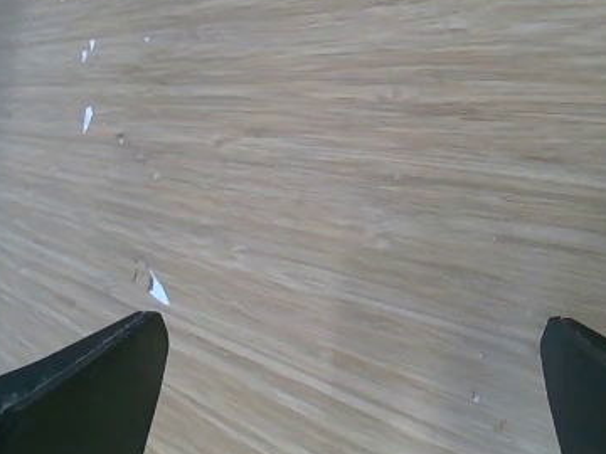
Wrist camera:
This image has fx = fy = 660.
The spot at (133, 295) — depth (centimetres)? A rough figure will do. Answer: approx. 34 centimetres
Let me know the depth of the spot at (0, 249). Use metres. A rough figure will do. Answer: approx. 0.49 metres
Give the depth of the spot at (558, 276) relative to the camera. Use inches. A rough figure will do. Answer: approx. 7 inches
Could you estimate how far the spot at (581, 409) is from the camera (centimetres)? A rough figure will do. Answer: approx. 12 centimetres
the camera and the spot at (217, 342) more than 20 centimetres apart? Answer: yes
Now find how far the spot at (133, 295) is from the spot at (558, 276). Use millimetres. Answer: approx. 231 millimetres
